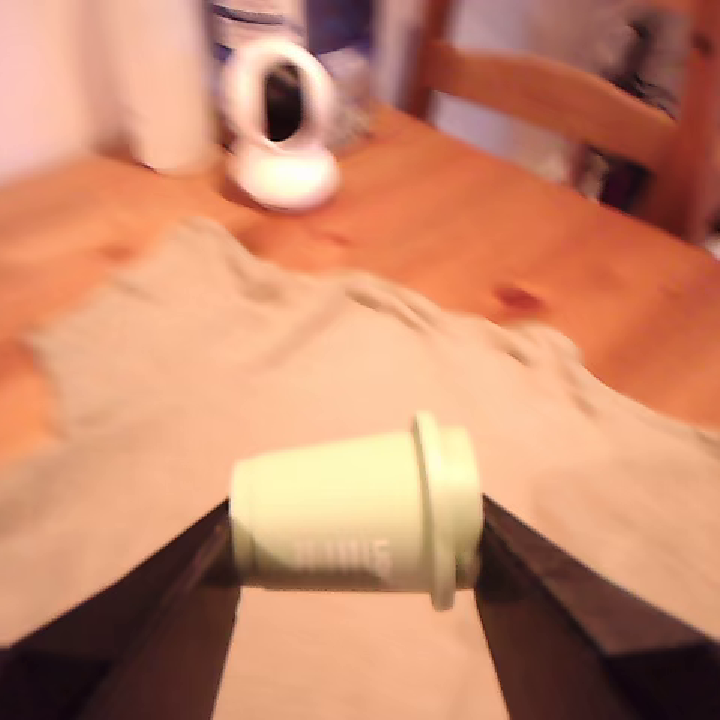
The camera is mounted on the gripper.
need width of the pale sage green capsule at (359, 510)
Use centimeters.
2.6 centimeters.
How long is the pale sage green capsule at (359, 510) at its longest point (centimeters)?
4.4 centimeters.
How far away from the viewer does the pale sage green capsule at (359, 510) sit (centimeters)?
11.1 centimeters.
